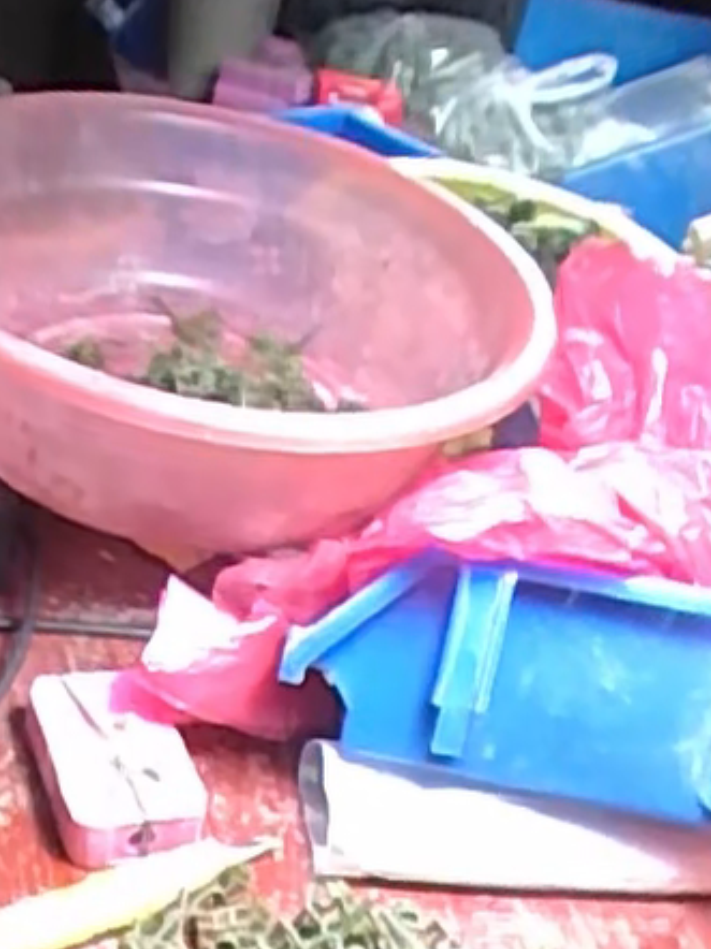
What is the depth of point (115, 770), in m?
0.428
